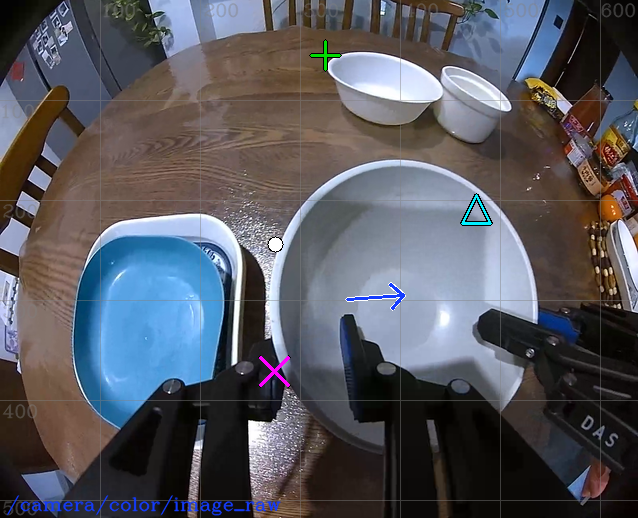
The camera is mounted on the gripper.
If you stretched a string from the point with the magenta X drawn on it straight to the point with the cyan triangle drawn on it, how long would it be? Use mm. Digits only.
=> 136
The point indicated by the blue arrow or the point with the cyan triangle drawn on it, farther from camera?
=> point indicated by the blue arrow
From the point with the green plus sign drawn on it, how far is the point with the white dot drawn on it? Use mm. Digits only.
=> 334
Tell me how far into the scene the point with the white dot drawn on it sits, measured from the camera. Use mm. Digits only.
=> 167
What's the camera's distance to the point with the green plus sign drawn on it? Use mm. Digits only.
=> 284
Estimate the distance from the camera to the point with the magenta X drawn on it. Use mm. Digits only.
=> 79
